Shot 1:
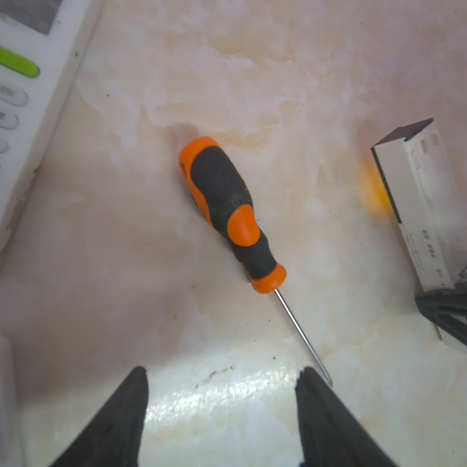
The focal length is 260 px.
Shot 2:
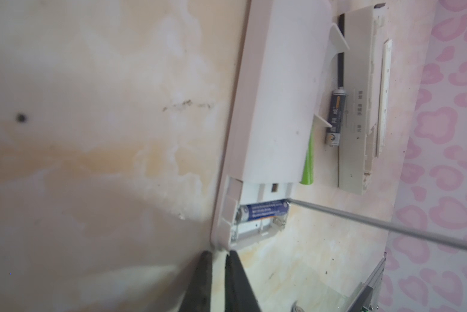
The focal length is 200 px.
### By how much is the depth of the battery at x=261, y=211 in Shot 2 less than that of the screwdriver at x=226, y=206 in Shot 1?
21 millimeters

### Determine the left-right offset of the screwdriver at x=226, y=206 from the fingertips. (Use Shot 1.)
right: 4 millimeters

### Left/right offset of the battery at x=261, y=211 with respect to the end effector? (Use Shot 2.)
right: 23 millimeters

